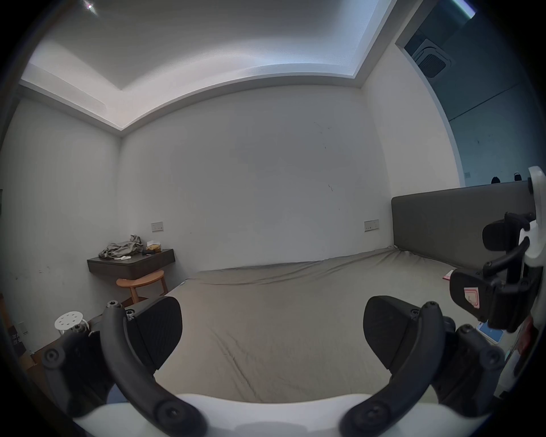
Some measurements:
Q: What's the 3D distance point (285,91) to point (227,171) (metres)? Just the number.
A: 1.09
Q: What's the distance to point (150,118) from the camera position (metres)? Just the number.
A: 1.34
Q: Camera distance of point (304,100) (metres)? Just the number.
A: 1.37
Q: Now find how far point (351,111) is from point (256,214). [metres] Just the number.
A: 1.49
Q: Where along the depth axis is point (351,111), counting from the camera (metres)? Just the number.
A: 1.35
Q: Along the viewing direction, how far away is point (256,214) (metres)? Just the number.
A: 1.42
Q: Tell me the distance between the camera and point (311,237). [metres] Just the number.
A: 1.41
